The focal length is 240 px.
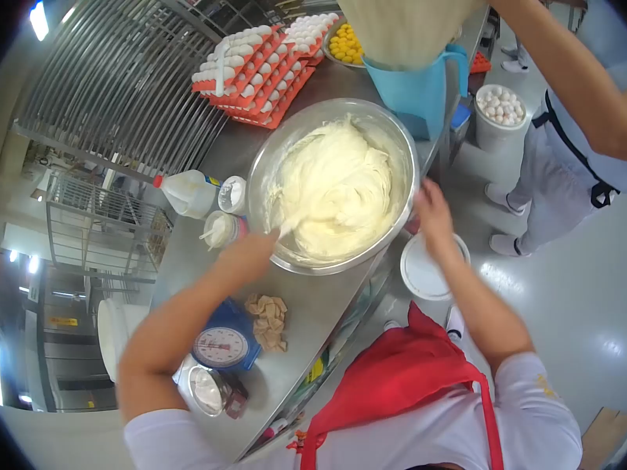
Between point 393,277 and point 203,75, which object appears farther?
point 393,277

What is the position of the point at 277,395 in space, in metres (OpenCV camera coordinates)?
(-0.115, 0.485, 0.606)

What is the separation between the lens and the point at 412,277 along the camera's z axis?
0.968 metres

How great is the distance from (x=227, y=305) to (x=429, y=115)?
78.4 centimetres

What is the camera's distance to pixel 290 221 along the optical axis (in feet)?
1.686

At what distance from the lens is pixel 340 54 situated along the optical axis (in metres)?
0.566

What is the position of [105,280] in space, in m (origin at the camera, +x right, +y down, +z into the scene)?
(-3.759, 0.791, 3.048)

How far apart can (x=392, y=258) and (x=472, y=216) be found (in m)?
0.748

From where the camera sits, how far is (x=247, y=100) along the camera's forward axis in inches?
25.85

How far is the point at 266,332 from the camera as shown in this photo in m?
0.643

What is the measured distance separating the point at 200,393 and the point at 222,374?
118 mm

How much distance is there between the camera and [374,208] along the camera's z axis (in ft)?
1.663

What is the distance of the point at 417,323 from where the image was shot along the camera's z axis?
0.685 meters

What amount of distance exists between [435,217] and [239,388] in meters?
0.773

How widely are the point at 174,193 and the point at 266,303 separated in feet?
1.430

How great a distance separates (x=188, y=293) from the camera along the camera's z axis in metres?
0.284

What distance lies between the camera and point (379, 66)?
363 millimetres

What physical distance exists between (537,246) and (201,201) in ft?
4.034

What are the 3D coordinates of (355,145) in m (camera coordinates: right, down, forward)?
(0.100, -0.215, 0.546)
